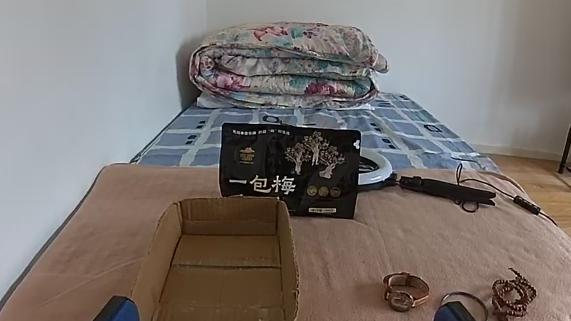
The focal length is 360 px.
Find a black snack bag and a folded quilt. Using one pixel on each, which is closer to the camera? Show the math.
Black snack bag: at (290, 171), depth ≈ 60.1 cm
Folded quilt: at (287, 67), depth ≈ 127.4 cm
Depths: 60.1 < 127.4
Closer: black snack bag
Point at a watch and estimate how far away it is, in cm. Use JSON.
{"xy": [405, 291], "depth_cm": 44.6}
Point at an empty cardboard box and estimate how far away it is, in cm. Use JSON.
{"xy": [223, 281], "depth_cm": 45.8}
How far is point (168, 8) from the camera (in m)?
1.050
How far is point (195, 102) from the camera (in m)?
1.414
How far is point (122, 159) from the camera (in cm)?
83.6
